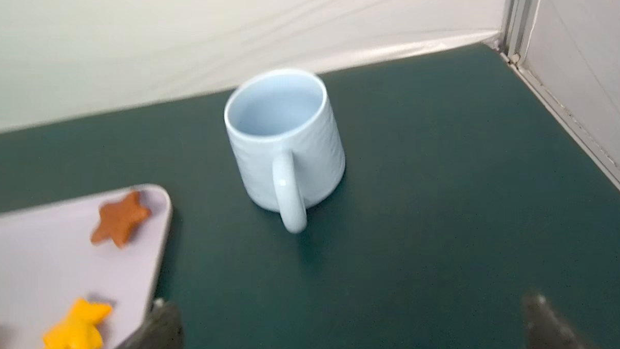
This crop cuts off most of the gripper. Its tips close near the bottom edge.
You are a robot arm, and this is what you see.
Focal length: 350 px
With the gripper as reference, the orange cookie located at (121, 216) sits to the left.
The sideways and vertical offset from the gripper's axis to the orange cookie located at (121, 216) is 8.5 inches left and 4.9 inches down.
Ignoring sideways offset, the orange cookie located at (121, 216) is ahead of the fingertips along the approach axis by 7.4 inches.
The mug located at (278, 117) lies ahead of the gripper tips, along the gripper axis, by 10.0 inches.
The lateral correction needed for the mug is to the left.
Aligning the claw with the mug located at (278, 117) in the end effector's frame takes 3.0 inches left and 2.3 inches down.
